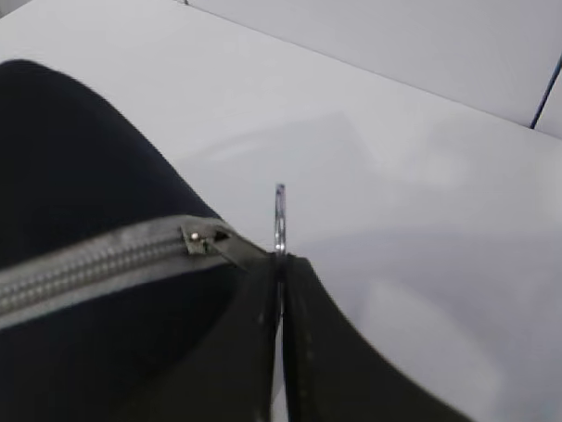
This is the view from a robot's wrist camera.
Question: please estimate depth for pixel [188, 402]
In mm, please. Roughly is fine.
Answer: About 63 mm.

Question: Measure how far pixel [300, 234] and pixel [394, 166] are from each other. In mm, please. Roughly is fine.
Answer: About 96 mm.

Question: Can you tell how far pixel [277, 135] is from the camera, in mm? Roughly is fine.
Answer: About 400 mm.

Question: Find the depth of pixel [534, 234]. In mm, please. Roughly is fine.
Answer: About 315 mm.

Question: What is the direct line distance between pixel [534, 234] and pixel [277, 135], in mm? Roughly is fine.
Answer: About 213 mm.

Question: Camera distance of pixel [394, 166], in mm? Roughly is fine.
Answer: About 363 mm.

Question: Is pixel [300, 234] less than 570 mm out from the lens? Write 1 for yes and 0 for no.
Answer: 1

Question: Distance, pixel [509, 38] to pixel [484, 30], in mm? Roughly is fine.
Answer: About 19 mm.

